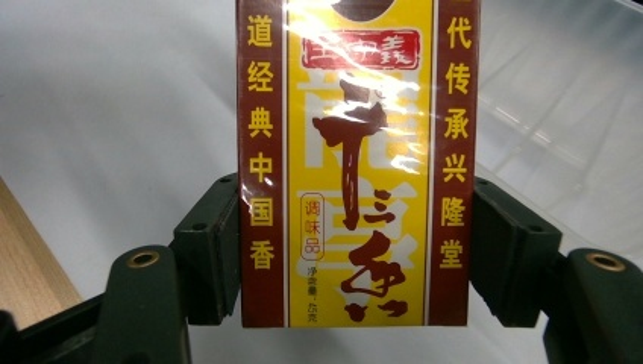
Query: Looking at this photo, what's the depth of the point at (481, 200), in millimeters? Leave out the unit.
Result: 74
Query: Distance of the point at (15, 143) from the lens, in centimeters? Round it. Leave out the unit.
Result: 17
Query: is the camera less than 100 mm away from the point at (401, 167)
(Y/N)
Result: Y
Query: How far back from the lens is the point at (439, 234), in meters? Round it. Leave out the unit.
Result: 0.08
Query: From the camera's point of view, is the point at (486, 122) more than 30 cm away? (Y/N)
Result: N
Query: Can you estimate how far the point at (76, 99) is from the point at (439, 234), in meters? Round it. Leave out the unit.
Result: 0.22
